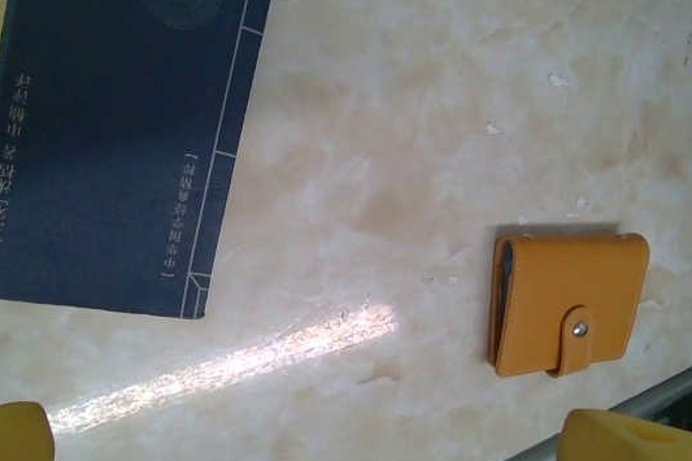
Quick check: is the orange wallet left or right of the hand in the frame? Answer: Right
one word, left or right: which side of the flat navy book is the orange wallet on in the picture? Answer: Right
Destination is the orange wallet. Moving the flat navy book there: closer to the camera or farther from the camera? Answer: Farther
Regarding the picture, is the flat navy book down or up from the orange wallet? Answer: Up
